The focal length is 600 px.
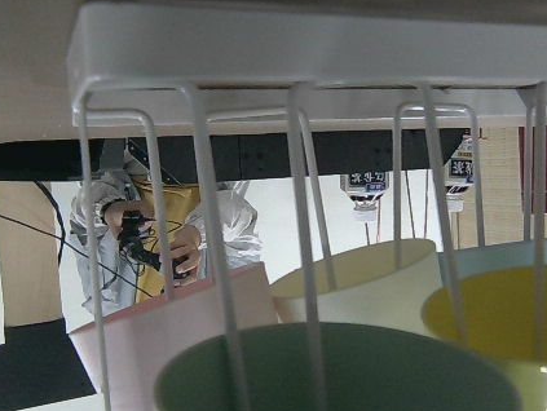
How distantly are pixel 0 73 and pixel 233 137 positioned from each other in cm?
41.5

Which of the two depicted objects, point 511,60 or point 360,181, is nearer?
point 511,60

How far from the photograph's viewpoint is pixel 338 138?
647mm

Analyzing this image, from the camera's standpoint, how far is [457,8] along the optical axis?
0.426ft

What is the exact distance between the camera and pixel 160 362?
0.659ft

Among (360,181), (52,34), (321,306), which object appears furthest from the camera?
(360,181)

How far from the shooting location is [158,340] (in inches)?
7.89

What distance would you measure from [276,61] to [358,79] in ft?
0.065

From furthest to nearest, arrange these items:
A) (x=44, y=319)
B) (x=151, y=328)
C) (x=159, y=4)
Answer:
(x=44, y=319)
(x=151, y=328)
(x=159, y=4)

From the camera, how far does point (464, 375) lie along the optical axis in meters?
0.143

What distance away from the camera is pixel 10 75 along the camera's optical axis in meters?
0.198

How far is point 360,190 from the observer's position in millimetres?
739

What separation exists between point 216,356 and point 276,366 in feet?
0.057

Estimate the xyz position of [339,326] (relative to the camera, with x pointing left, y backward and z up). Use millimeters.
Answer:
(-18, -161, -33)

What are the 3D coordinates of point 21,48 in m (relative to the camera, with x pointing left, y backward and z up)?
(0.063, -0.155, 0.039)

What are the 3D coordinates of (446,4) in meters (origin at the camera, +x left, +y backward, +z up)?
(-0.037, -0.127, 0.043)

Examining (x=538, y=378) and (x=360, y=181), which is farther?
(x=360, y=181)

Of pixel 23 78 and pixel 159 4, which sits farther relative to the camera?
pixel 23 78

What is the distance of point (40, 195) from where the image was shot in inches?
42.63

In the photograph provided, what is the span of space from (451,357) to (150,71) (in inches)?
3.82

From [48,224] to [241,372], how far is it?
1.013m

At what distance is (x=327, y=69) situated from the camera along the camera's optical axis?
129mm

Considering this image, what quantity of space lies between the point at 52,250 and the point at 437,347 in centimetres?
103.9
